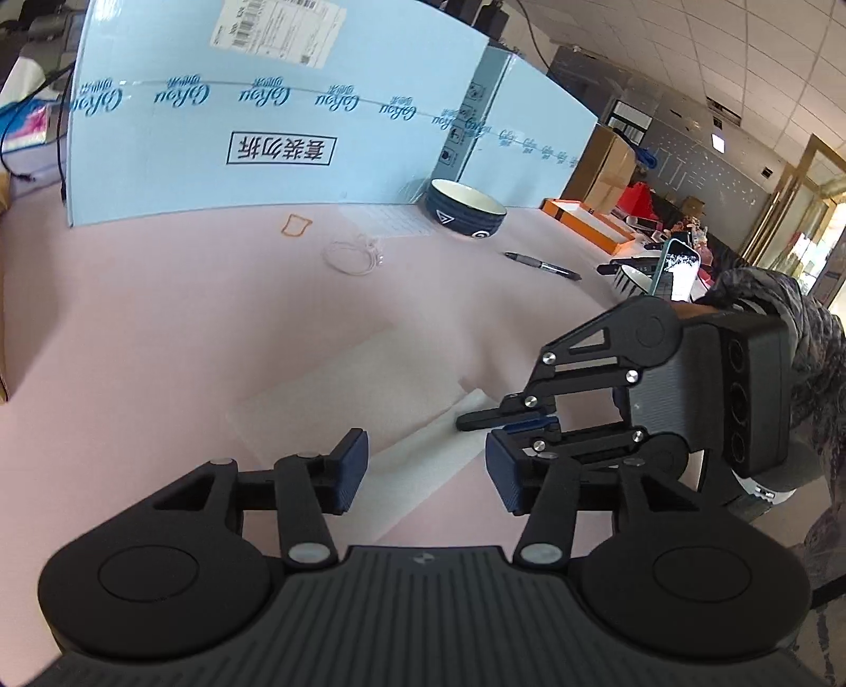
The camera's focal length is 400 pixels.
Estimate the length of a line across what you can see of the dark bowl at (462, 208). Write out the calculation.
Physical size ≈ 10.8 cm
Edge pixels: (427, 193), (500, 225)
Size in the image = sqrt((500 - 427)^2 + (225 - 193)^2) = 80 px
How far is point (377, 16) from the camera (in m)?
0.319
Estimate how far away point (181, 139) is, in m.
0.292
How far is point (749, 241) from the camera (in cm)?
415.4
